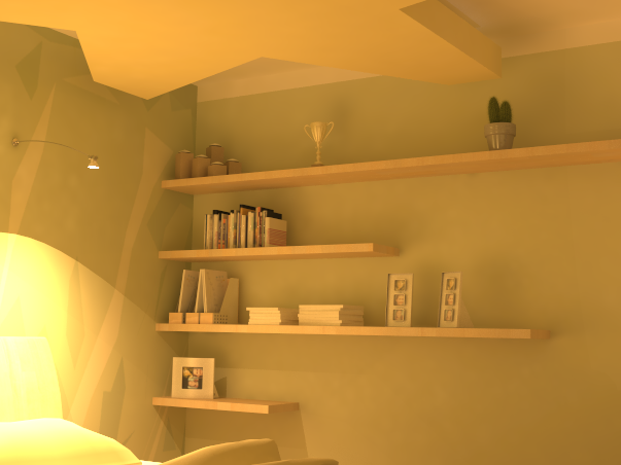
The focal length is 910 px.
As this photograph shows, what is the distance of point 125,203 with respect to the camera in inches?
191

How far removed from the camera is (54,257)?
440cm

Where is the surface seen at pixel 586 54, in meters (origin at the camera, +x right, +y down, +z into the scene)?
(1.29, -0.84, 4.30)

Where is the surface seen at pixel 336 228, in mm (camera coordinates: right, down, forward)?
(136, -20, 4873)

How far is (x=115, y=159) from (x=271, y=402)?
1.52 metres

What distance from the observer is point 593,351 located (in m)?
4.15

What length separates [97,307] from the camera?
183 inches

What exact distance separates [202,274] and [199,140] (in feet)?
2.94

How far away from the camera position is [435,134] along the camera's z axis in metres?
4.64

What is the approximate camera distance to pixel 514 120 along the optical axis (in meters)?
4.44

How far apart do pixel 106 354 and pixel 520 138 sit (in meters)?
2.34

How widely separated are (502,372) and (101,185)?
2206 millimetres

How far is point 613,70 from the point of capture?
4227 mm

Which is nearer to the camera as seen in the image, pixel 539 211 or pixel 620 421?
pixel 620 421

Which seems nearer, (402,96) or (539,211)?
(539,211)

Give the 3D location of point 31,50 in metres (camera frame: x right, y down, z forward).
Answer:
(-1.34, -0.87, 4.31)

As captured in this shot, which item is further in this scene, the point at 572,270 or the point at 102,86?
the point at 102,86

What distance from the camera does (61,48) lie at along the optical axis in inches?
177

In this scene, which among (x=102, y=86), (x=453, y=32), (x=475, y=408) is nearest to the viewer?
(x=453, y=32)

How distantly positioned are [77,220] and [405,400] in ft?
6.11

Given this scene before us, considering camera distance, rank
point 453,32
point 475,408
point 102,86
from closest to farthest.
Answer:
1. point 453,32
2. point 475,408
3. point 102,86

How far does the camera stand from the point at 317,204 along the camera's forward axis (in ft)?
16.2

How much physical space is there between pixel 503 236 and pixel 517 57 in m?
0.88
